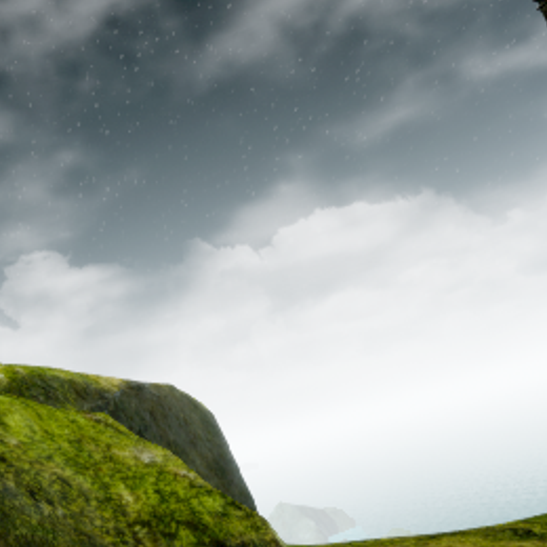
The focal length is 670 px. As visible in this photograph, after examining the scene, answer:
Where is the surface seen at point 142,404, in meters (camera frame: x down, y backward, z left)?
(0.74, -3.60, 0.74)

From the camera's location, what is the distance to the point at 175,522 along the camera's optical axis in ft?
5.68

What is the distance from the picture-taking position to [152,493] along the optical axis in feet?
6.11

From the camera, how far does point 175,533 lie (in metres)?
1.69

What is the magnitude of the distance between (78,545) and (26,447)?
40 centimetres

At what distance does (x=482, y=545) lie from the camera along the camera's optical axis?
3094 millimetres

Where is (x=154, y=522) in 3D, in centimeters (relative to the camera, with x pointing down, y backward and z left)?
(67, -171, 32)

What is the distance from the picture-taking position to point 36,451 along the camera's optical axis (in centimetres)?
180

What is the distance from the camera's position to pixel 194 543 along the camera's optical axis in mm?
1672

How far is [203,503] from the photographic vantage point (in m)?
1.85

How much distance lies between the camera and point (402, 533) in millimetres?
71894

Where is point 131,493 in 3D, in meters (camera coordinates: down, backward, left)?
(0.63, -1.84, 0.41)

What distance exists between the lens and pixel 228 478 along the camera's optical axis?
13.2 feet
